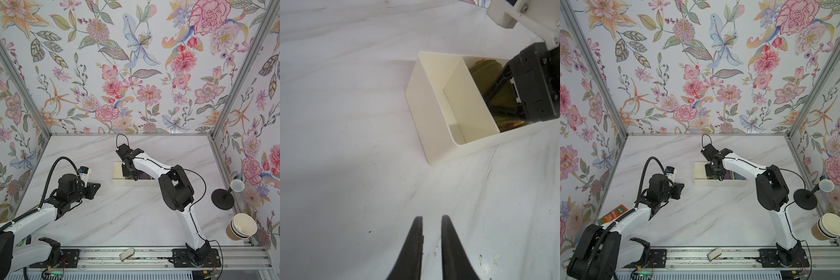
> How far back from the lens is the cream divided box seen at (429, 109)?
185 millimeters
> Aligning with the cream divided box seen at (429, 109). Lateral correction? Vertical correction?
2 millimeters left and 31 millimeters up
